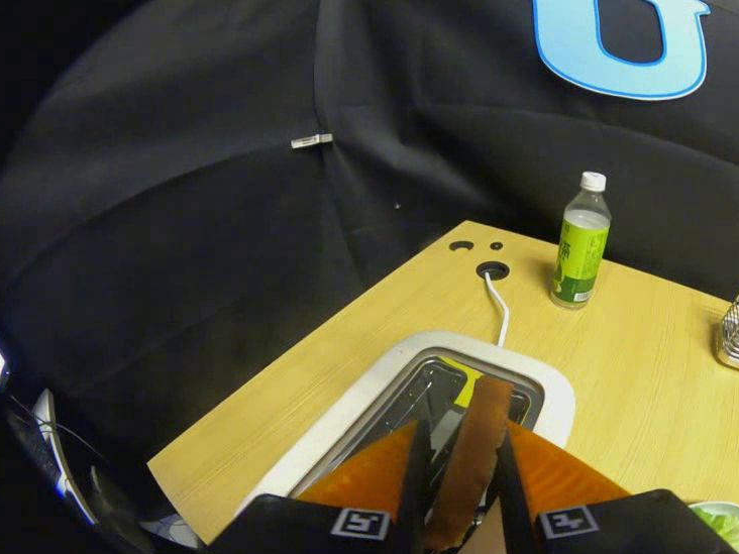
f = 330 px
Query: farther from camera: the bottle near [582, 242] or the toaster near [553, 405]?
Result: the bottle
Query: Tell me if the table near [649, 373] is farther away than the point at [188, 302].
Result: nope
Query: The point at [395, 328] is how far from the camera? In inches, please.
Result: roughly 18.0 inches
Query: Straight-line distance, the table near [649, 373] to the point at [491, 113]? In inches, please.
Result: roughly 22.8 inches
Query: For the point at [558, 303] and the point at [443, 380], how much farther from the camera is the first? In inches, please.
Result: roughly 9.2 inches
